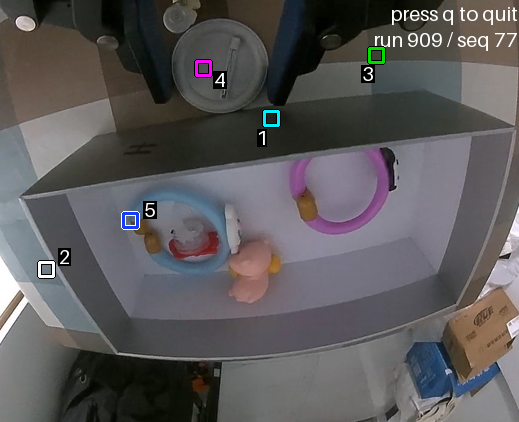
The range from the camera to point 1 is 10 cm.
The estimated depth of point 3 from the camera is 11 cm.
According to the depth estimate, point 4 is 11 cm from the camera.
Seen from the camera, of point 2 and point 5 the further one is point 2.
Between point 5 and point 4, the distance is 9 cm.
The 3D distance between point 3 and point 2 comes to 26 cm.
